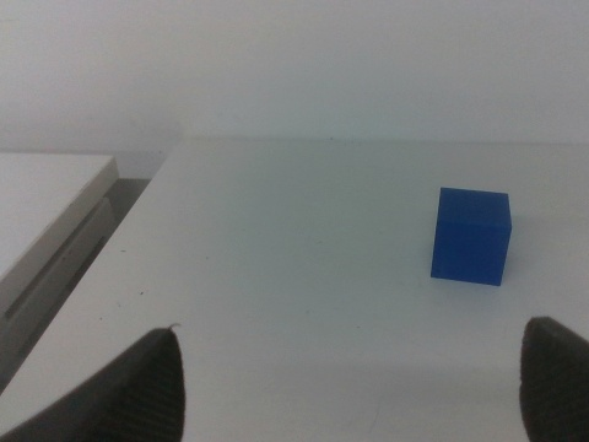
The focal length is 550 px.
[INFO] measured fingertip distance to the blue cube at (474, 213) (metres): 0.288
